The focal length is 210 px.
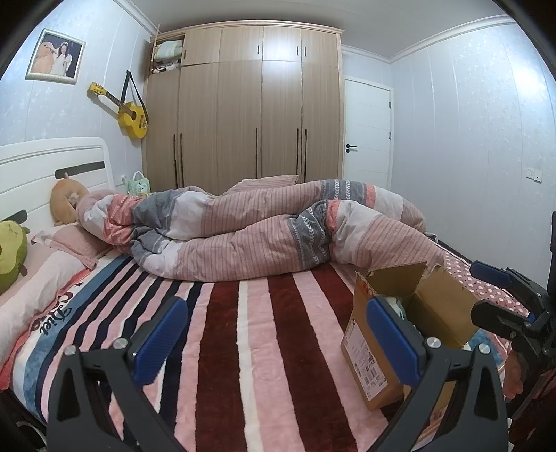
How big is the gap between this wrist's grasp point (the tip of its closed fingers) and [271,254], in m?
0.46

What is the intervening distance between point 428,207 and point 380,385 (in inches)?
99.98

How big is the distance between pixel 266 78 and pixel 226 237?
6.262 ft

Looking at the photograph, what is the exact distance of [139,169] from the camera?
1832mm

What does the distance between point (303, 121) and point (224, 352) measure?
2119 mm

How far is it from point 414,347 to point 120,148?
2183mm

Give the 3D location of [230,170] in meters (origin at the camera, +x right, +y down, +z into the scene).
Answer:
(-0.472, -0.649, 2.045)

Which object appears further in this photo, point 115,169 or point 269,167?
point 269,167

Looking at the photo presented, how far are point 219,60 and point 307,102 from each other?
40.38 inches

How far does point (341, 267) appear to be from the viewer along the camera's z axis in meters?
0.65

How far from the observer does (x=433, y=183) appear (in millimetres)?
1919

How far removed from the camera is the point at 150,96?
1.61 metres

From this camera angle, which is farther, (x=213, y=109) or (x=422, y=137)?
(x=422, y=137)

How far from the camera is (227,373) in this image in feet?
1.01

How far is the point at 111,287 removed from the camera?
0.51 metres

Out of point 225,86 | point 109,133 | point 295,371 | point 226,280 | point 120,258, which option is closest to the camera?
point 295,371

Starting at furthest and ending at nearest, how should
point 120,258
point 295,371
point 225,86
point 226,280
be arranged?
point 225,86
point 120,258
point 226,280
point 295,371

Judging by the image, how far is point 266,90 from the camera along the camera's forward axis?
5.799ft

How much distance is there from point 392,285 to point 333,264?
0.37 metres

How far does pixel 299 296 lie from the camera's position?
1.678ft

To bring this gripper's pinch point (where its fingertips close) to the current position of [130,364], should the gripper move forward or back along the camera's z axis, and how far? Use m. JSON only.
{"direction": "back", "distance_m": 0.076}

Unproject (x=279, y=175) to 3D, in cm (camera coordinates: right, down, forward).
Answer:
(2.1, -61.4, 211.4)

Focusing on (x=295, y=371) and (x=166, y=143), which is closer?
(x=295, y=371)

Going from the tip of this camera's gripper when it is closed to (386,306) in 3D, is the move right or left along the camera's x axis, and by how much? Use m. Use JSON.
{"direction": "right", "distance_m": 0.056}

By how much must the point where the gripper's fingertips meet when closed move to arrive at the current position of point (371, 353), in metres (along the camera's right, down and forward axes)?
(0.131, 0.129, 0.112)

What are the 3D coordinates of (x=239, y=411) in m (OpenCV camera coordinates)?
(-0.057, 0.269, 0.239)

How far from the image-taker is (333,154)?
208.6cm
